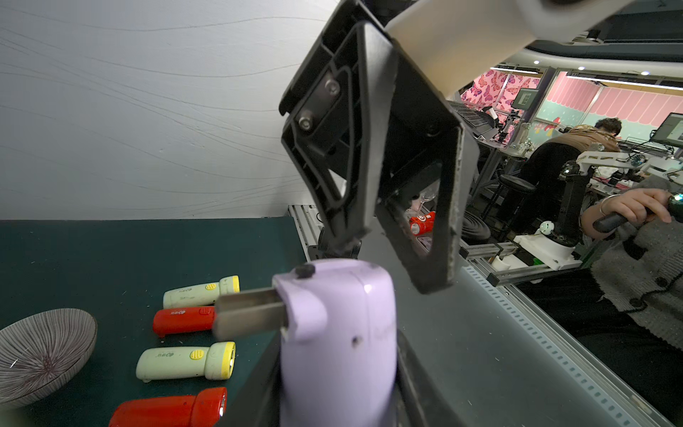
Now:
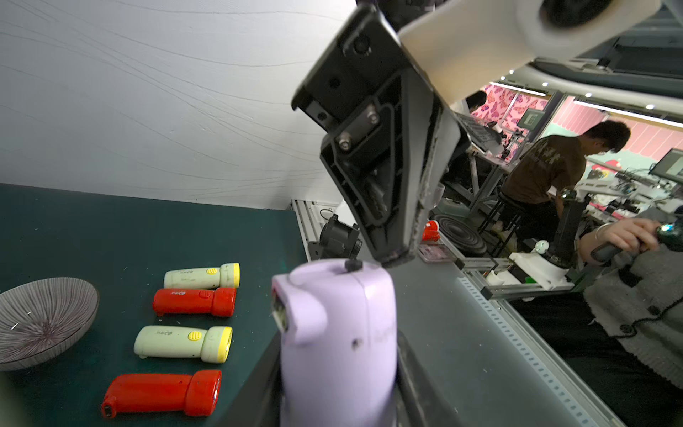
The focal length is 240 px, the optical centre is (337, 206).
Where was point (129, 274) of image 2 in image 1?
[128, 298]
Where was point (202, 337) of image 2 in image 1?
[205, 355]
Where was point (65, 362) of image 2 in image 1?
[68, 394]
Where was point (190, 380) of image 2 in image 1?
[194, 400]
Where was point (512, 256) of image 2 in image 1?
[517, 239]
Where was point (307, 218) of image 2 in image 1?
[305, 222]
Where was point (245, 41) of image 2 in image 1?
[225, 52]
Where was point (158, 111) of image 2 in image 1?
[145, 132]
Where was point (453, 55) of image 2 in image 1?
moved
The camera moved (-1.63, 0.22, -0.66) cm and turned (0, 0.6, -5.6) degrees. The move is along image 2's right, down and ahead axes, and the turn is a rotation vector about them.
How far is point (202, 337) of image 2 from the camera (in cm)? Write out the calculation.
Match in image 1: (205, 355)
Lens distortion: small, but non-square pixels can throw off triangulation
Estimated depth ≈ 34.9 cm
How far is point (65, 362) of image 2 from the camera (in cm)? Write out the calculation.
Match in image 1: (68, 394)
Lens distortion: small, but non-square pixels can throw off triangulation
Estimated depth ≈ 31.1 cm
